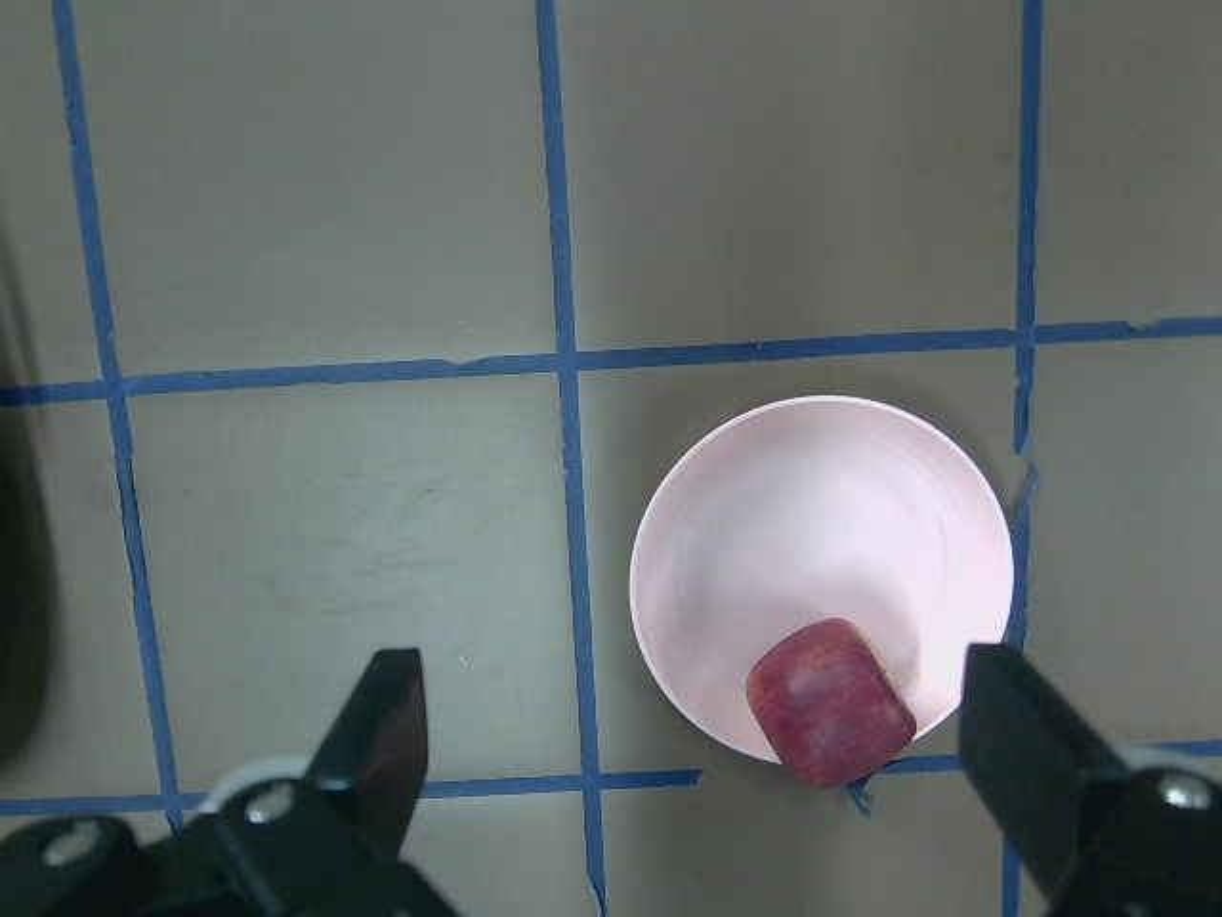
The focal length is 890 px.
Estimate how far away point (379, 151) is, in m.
0.451
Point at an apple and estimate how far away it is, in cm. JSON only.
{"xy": [833, 717], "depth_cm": 42.3}
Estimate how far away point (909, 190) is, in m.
0.455
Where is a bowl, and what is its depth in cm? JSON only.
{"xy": [821, 507], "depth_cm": 47.6}
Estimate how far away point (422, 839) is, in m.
0.509
